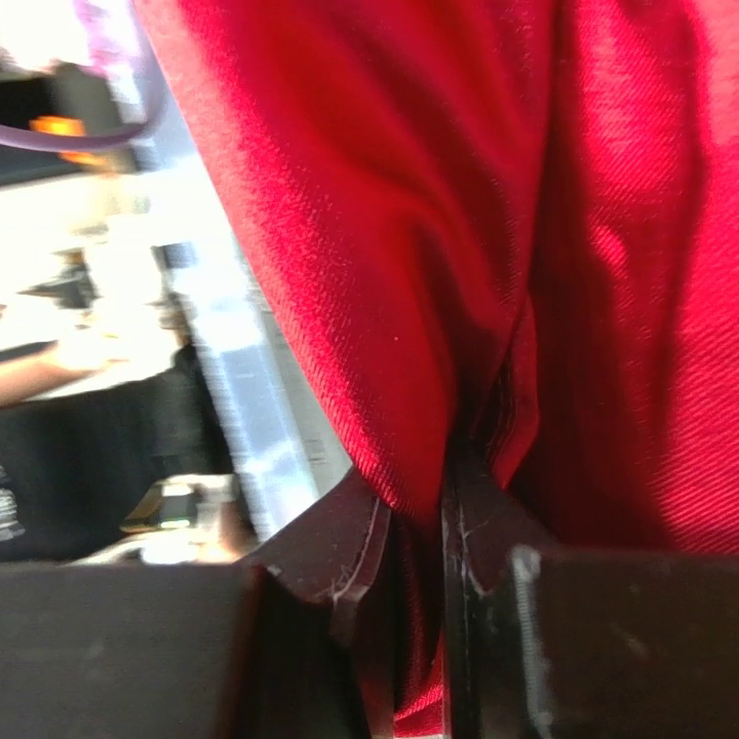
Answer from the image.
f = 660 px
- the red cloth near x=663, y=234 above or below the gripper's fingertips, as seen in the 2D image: above
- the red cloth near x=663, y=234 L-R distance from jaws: 3.3 centimetres to the right
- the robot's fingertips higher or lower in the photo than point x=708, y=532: higher
